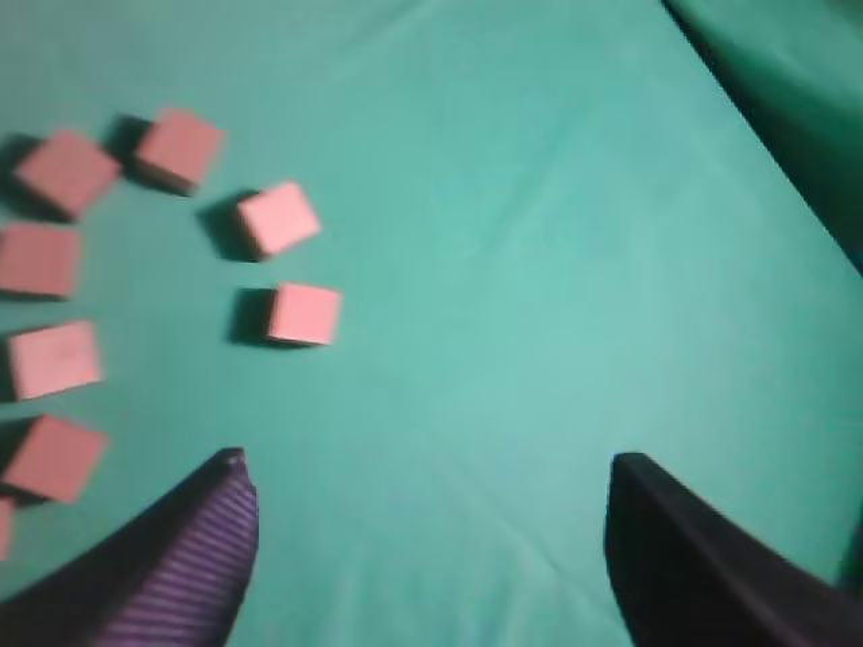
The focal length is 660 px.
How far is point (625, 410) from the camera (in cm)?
44.6
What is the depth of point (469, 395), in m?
0.408
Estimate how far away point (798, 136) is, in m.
0.514
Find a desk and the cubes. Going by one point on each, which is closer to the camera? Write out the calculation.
Desk: pixel (541, 270), depth: about 43.6 cm
Cubes: pixel (283, 217), depth: about 35.3 cm
Depths: 35.3 < 43.6
Answer: cubes
